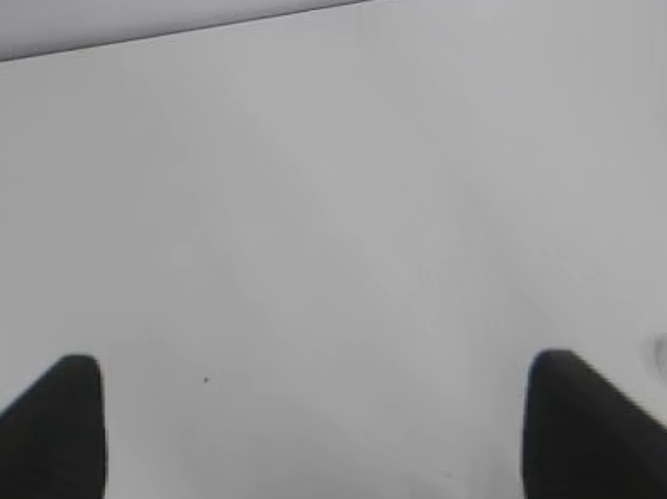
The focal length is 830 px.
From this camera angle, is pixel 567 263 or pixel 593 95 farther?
pixel 593 95

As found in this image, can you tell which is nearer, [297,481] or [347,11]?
[297,481]

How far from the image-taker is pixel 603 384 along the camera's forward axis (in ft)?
0.359

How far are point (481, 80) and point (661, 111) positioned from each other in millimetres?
182

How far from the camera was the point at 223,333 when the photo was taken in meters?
0.388

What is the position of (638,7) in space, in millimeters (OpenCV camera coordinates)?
(278, -221, 761)

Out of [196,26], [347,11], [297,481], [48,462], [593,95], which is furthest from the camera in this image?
[593,95]

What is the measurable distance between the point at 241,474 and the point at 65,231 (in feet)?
0.435

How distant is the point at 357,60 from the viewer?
0.537 metres

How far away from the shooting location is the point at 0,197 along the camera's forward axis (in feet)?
1.218

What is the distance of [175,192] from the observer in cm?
41.6

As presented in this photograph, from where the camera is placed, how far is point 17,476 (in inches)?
3.50

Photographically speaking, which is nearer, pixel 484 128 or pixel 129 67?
pixel 129 67

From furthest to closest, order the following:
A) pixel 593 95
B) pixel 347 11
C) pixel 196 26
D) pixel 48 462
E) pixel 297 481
pixel 593 95 > pixel 347 11 > pixel 196 26 > pixel 297 481 > pixel 48 462

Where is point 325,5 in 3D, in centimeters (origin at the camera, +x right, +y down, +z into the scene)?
(-0.6, -16.5, 55.4)

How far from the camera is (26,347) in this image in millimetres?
343

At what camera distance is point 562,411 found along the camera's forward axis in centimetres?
10.8

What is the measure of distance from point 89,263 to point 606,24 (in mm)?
524

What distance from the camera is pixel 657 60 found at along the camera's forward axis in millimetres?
722

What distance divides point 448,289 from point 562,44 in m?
0.294

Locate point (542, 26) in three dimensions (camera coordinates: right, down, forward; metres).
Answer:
(0.168, -0.180, 0.667)

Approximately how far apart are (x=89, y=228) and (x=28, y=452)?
0.998 ft
